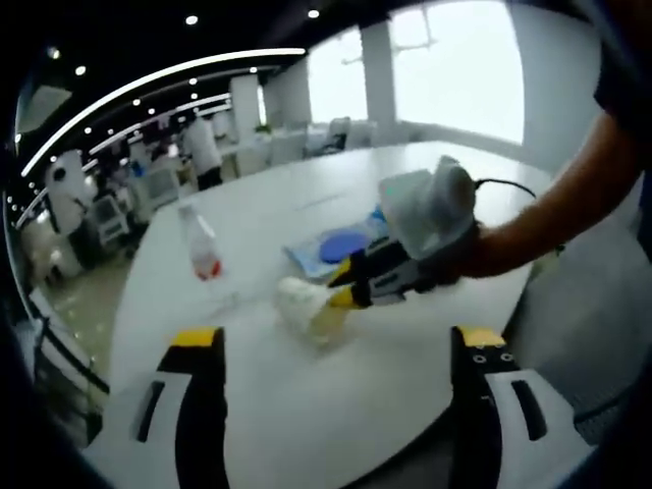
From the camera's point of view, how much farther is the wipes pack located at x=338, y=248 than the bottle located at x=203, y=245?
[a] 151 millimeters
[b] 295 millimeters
a
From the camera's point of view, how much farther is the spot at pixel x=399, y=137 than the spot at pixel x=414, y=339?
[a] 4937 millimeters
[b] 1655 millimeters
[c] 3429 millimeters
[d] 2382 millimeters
b
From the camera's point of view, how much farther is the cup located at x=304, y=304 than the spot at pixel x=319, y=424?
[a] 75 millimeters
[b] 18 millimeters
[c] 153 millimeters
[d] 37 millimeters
a
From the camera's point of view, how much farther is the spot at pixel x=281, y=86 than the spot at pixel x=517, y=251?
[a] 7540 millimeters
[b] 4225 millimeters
b
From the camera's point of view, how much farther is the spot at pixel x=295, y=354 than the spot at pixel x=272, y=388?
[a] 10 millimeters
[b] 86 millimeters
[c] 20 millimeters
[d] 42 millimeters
d
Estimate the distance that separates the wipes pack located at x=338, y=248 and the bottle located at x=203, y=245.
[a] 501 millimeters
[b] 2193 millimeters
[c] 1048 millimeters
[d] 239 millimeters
d
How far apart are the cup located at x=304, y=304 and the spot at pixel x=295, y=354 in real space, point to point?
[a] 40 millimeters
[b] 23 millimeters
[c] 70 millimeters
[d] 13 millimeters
c
